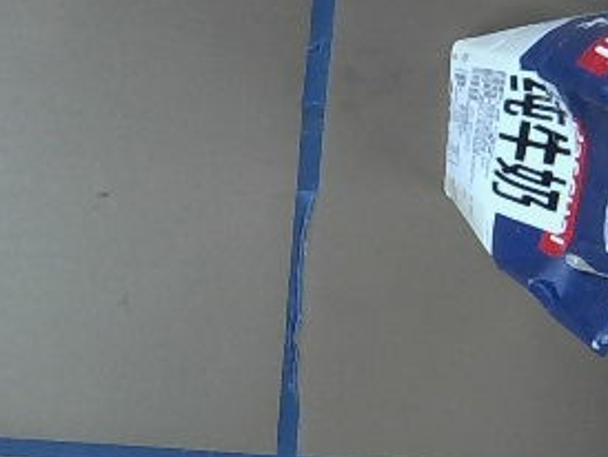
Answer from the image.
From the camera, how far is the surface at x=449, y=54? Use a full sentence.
The surface at x=449, y=54 is at a depth of 0.454 metres.

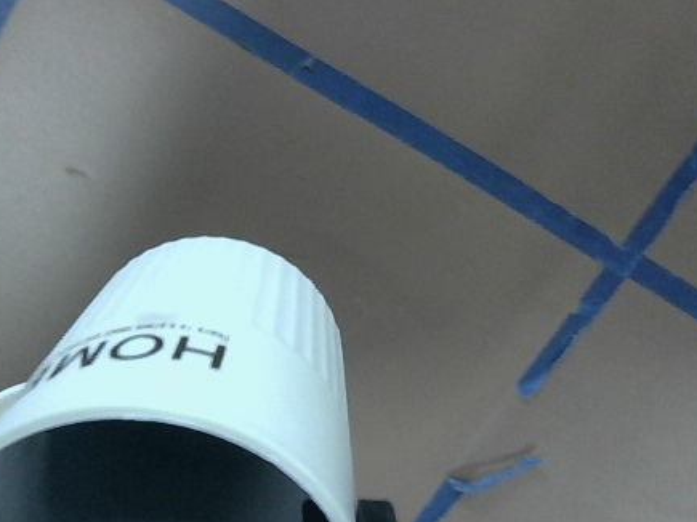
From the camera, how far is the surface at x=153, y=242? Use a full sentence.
The surface at x=153, y=242 is at a depth of 0.269 metres.

